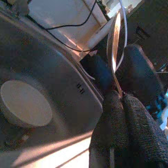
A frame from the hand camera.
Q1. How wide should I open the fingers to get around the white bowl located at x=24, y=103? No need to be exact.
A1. 15 centimetres

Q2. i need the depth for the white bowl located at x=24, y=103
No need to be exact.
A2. 39 centimetres

